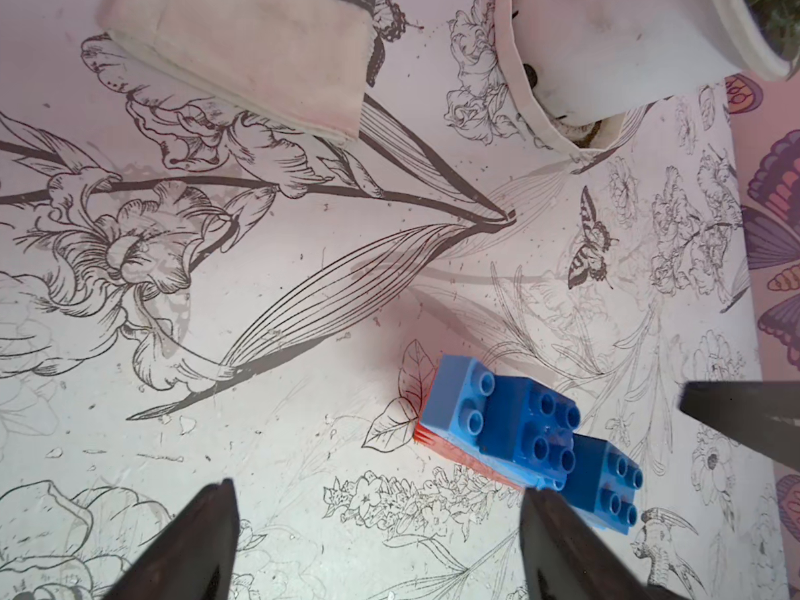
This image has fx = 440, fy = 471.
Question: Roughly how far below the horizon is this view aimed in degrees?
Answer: 54 degrees

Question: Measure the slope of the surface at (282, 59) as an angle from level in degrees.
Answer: 2 degrees

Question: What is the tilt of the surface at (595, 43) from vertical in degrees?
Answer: 5 degrees

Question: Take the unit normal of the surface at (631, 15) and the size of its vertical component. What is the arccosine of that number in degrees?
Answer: 83 degrees

